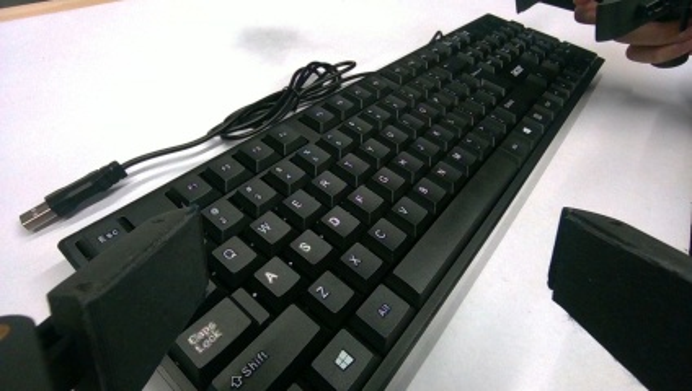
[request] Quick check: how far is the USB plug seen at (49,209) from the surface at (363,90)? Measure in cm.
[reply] 18.1 cm
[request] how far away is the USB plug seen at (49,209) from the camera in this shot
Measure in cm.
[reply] 16.1 cm
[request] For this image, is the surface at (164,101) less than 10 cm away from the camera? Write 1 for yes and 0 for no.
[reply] 0
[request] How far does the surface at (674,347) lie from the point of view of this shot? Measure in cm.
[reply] 5.9 cm
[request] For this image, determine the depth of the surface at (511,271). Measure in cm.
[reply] 17.3 cm
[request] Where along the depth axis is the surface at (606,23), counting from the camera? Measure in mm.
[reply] 252 mm
